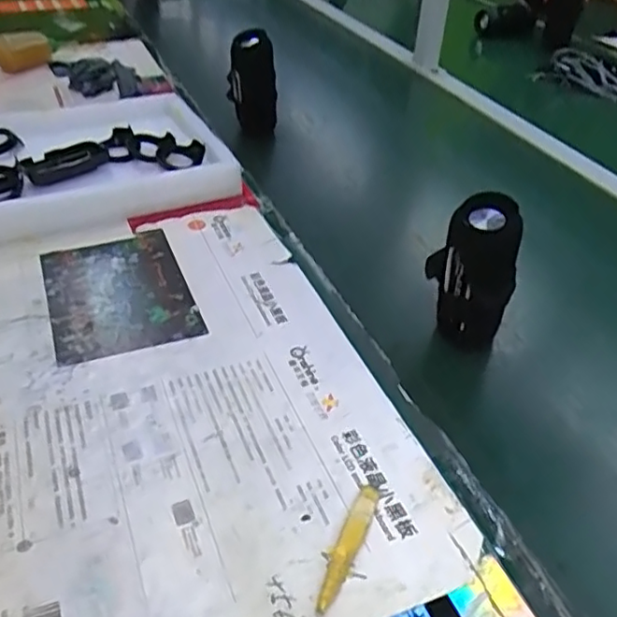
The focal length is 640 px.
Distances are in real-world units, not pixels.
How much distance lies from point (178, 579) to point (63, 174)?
602 mm

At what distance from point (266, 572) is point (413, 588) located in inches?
4.03

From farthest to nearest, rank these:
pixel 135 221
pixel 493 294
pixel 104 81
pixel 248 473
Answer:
pixel 104 81, pixel 135 221, pixel 493 294, pixel 248 473

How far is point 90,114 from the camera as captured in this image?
1.009 m

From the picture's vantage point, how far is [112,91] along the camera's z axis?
1.257 metres

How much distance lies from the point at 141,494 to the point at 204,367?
0.453 ft

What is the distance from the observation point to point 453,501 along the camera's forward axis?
0.496 m

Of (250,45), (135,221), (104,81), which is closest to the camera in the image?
(135,221)

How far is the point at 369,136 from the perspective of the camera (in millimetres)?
1216

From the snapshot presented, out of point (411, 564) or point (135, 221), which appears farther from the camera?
point (135, 221)

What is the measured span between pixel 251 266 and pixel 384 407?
0.828 feet

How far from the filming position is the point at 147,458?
521mm

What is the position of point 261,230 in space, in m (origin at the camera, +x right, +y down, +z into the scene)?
(-0.058, -0.096, 0.783)

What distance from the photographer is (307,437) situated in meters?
0.544

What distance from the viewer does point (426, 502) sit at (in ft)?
1.626

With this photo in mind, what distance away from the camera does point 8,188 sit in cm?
81.9

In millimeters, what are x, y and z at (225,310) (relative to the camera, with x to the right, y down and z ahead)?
(-87, 2, 669)

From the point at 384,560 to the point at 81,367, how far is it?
0.328 metres

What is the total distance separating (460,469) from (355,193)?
33.08 inches

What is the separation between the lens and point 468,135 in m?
1.327

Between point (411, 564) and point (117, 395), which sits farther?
point (117, 395)

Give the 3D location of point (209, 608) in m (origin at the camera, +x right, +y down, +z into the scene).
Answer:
(-0.066, 0.199, 0.423)

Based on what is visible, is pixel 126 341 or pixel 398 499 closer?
pixel 398 499
